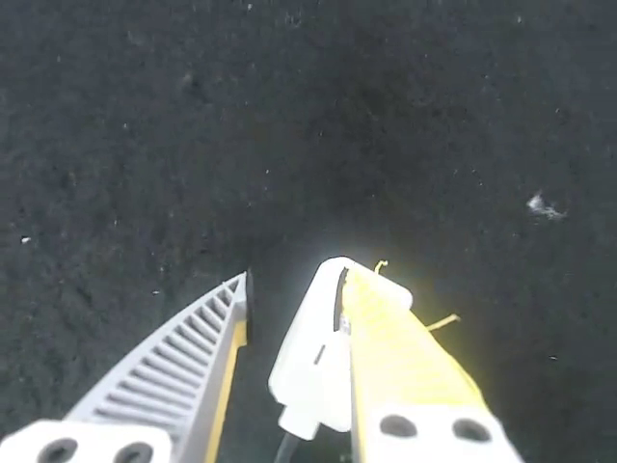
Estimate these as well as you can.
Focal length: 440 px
Question: Quick one: depth of the spot at x=67, y=186?
[A] 80 mm [B] 155 mm
Answer: [B]

Question: Camera distance of the spot at x=327, y=88?
[A] 95 mm [B] 26 mm [C] 181 mm [D] 50 mm
Answer: [C]

Question: What is the direct line distance between the spot at x=327, y=88 and the spot at x=67, y=186?
[A] 53 mm [B] 106 mm
Answer: [B]

Question: Give me the direct distance from the spot at x=245, y=81 to the spot at x=506, y=109.
[A] 246 mm [B] 113 mm
Answer: [B]

Question: What's the distance to the spot at x=67, y=92 from the camera position?
[A] 83 mm [B] 43 mm [C] 164 mm
Answer: [C]

Question: Quick one: depth of the spot at x=582, y=269?
[A] 260 mm [B] 176 mm
Answer: [B]

Question: distance camera the spot at x=611, y=161
[A] 93 mm [B] 395 mm [C] 192 mm
Answer: [C]

Question: Please give distance of the spot at x=582, y=269 from the spot at x=67, y=92.
[A] 880 mm [B] 211 mm [C] 431 mm [D] 103 mm
Answer: [B]

